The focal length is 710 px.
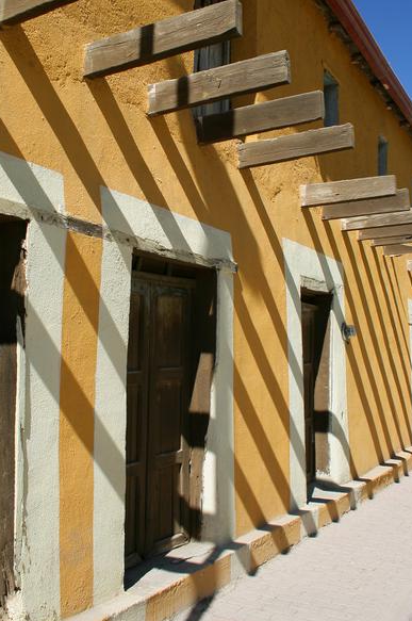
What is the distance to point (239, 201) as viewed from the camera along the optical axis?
226 inches

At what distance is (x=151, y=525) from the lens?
4880mm

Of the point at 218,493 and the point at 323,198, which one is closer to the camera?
the point at 218,493

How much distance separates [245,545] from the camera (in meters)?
5.35

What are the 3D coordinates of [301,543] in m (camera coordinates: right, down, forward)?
(0.83, 2.03, 6.35)

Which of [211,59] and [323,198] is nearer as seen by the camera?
[211,59]

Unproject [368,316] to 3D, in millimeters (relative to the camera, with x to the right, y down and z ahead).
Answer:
(2105, 79, 9281)

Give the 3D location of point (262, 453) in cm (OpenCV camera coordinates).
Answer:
(46, 117, 596)

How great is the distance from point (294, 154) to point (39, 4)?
2710 mm

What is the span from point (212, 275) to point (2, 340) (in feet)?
6.99

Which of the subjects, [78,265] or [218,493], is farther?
[218,493]

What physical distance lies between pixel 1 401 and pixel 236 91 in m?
2.27

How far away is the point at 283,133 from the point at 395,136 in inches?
190

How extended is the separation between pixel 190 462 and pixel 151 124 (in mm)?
2428

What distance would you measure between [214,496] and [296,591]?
2.84ft

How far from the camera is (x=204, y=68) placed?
561 cm

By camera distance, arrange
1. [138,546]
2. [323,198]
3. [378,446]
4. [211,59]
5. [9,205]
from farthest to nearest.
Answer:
[378,446], [323,198], [211,59], [138,546], [9,205]

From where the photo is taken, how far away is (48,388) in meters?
3.62

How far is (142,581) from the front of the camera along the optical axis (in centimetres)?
441

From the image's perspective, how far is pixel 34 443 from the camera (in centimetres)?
351

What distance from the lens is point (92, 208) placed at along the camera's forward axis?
397 cm

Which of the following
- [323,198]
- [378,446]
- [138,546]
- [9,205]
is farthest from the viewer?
[378,446]

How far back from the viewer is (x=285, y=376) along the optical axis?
6.45 m
